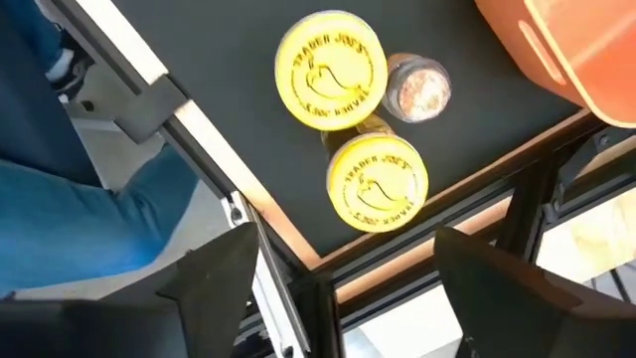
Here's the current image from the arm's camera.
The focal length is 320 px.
In this image, which is closer: the point at [395, 226] or the point at [196, 117]?

The point at [395, 226].

Say how far the point at [365, 101] is from the red bin at pixel [571, 45]. Give it in cm.

Approximately 19.1 centimetres.

How far is the red bin at pixel [571, 45] from me, looking through this camera in cm?

Approximately 23.0 centimetres.

How far back from the lens is the point at [301, 304] in cm?

Approximately 28.1 centimetres.

Taking depth into account, what's the distance between the point at [395, 226] and the point at [68, 154] in cm?

Approximately 64.7 centimetres.

How far from the camera would you say the point at [68, 154] is in cm?

Approximately 57.8 centimetres.

